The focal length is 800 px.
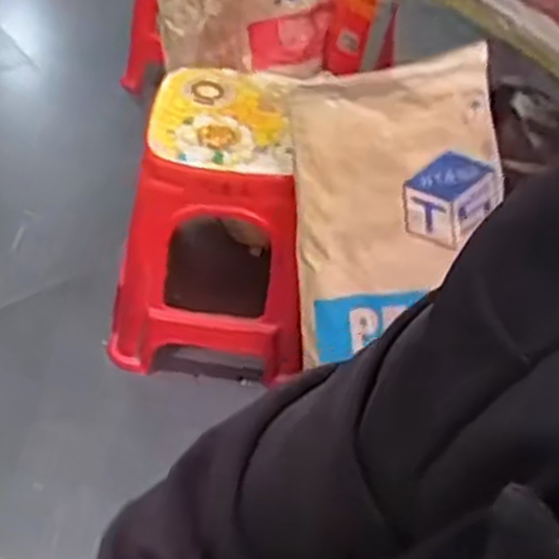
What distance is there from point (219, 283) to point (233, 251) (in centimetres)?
8.4

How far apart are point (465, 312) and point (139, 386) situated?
1.462 meters

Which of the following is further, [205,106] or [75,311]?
[75,311]

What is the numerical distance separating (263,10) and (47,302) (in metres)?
0.826

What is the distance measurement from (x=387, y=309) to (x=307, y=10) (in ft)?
2.575

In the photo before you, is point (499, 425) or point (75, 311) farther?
point (75, 311)

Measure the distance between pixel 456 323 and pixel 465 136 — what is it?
40.57 inches

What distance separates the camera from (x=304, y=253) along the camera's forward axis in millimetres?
1266

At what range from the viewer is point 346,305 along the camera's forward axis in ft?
4.216

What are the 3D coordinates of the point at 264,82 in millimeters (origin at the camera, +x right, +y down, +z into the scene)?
(-32, -359, 1502)

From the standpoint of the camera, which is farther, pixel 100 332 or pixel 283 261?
pixel 100 332

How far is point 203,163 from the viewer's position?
1.323 m

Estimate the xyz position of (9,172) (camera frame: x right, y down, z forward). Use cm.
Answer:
(-71.1, -28.1, 205.1)

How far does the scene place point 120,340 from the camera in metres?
1.604

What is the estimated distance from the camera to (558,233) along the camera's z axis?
0.204 meters

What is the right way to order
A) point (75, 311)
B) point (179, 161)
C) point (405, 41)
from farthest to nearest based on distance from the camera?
point (75, 311)
point (405, 41)
point (179, 161)

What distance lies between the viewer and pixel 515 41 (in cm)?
126.2

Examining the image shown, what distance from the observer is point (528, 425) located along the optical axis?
0.631 ft

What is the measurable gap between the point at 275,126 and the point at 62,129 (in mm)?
956

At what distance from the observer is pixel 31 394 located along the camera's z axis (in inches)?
62.34

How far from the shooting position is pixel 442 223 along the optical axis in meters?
1.233

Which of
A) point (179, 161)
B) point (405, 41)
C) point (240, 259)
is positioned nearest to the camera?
point (179, 161)

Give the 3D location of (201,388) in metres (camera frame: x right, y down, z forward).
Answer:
(-0.164, 0.226, 1.639)
